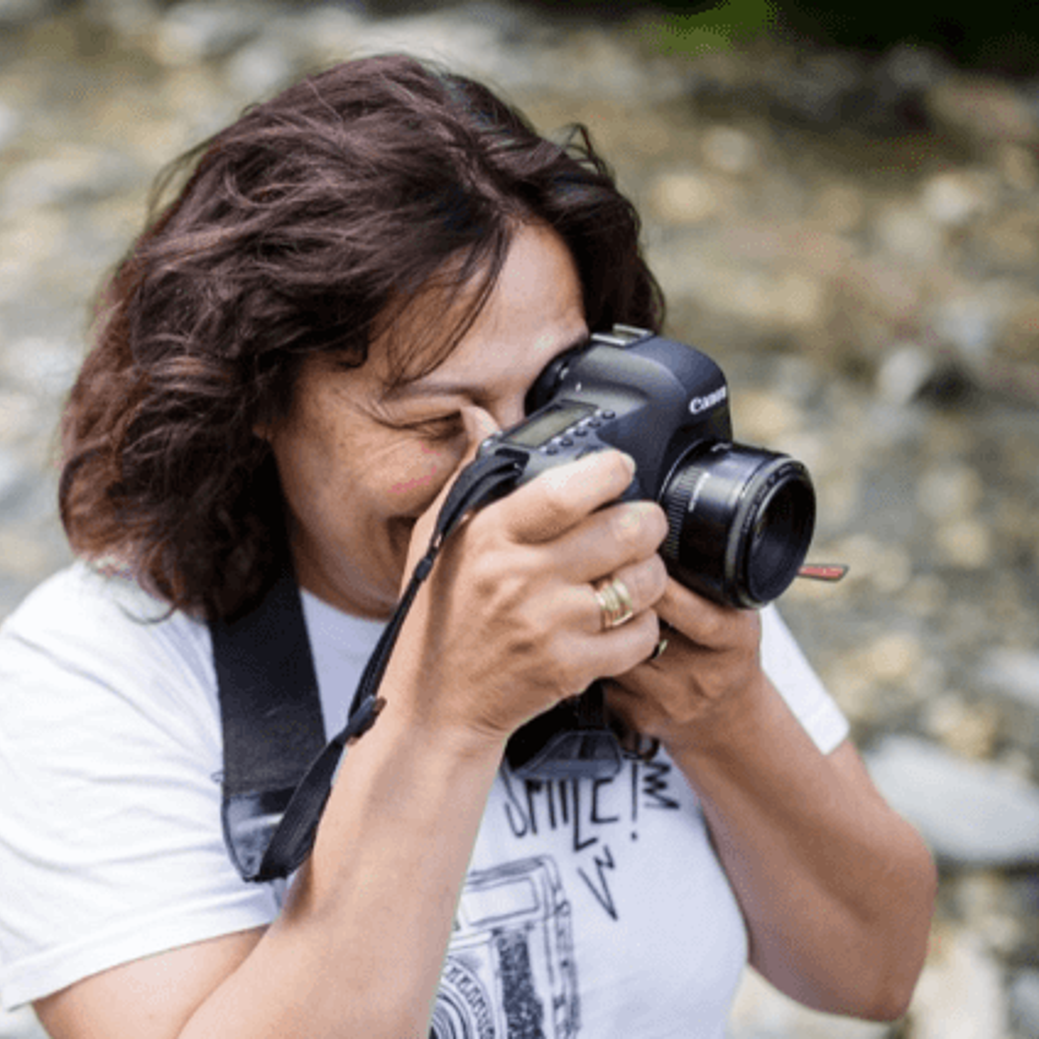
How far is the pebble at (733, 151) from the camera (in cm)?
359.6
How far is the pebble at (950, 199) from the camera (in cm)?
337.7
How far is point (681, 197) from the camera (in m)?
3.441
